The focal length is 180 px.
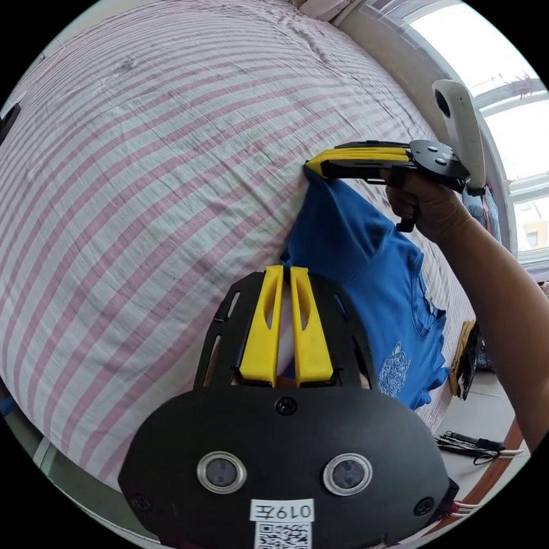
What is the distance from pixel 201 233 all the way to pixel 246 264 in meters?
0.06

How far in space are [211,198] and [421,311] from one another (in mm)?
462

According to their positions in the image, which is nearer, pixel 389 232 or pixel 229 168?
pixel 229 168

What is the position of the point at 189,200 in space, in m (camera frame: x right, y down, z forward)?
(-0.088, -0.076, 0.164)

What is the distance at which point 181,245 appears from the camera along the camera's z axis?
16.0 cm

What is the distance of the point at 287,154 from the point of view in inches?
8.46

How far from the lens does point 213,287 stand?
174mm

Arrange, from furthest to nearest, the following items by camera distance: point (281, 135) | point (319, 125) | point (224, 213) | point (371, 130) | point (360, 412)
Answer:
1. point (371, 130)
2. point (319, 125)
3. point (281, 135)
4. point (224, 213)
5. point (360, 412)

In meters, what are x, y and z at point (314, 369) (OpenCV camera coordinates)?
(0.016, 0.037, 0.064)

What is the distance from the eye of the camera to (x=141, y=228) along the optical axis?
14.2 centimetres

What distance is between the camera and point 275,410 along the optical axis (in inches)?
1.84

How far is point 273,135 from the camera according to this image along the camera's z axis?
0.675 feet

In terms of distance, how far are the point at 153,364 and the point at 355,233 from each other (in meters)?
0.31

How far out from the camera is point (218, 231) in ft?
0.58

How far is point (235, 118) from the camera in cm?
18.2

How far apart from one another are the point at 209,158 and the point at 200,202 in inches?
2.30

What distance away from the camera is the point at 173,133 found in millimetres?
153

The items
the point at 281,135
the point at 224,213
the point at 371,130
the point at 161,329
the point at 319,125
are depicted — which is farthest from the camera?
the point at 371,130

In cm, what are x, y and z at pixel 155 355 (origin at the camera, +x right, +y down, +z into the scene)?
(-11.9, 8.1, 14.6)

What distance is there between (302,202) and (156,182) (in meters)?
0.17

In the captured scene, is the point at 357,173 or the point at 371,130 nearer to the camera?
the point at 357,173

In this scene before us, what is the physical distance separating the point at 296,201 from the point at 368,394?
0.21 meters

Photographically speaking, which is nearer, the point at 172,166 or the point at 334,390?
the point at 334,390
